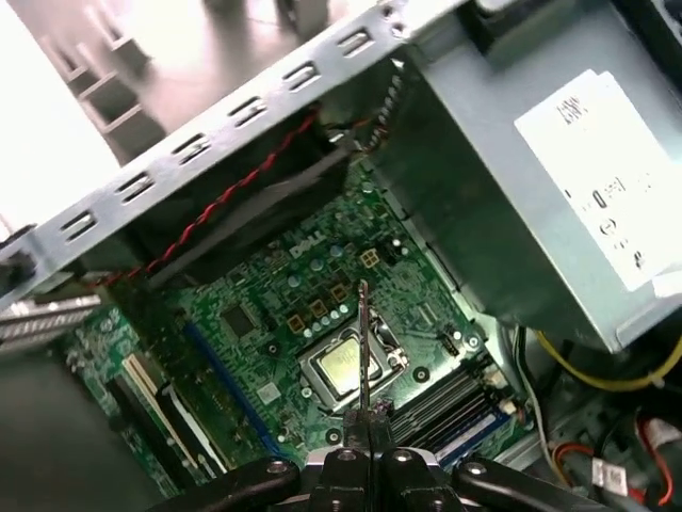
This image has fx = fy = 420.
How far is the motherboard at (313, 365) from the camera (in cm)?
29.3
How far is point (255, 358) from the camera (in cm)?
29.4
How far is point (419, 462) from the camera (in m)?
0.105
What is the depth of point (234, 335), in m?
0.293
